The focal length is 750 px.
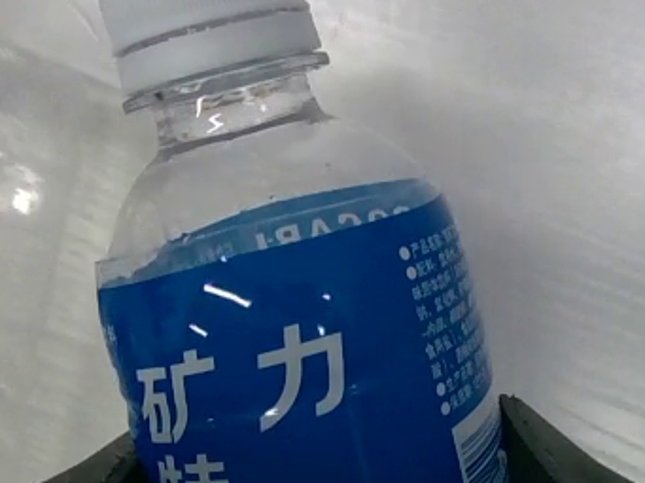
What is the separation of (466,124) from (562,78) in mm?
27

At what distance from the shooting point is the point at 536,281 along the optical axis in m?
0.204

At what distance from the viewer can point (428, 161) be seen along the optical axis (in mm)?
206

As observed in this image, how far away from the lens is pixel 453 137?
0.669 ft

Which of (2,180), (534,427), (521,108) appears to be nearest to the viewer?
(534,427)

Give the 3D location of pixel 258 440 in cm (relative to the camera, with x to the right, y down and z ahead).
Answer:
(-0.8, 2.6, 9.7)

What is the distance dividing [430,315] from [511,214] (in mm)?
107

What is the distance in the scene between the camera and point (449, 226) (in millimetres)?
114

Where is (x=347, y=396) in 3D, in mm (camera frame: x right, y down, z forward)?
(3, 20, 97)

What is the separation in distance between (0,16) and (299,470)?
18.0cm

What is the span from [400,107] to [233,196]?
11.1 cm

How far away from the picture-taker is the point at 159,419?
4.03 inches

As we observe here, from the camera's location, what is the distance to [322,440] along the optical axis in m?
0.097

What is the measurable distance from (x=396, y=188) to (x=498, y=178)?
103 millimetres

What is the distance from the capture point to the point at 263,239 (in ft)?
0.321

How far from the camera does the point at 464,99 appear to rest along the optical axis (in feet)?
0.663

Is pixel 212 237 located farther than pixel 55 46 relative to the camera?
No

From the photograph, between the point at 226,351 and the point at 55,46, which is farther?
the point at 55,46

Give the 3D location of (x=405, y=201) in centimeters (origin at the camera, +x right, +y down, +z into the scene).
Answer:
(1.2, -0.5, 10.6)

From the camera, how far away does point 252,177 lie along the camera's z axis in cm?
10.6

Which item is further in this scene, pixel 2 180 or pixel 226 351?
pixel 2 180

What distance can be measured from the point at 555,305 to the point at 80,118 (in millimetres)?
145

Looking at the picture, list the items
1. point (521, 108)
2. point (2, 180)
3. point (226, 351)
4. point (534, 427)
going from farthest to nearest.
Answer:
point (2, 180) → point (521, 108) → point (534, 427) → point (226, 351)
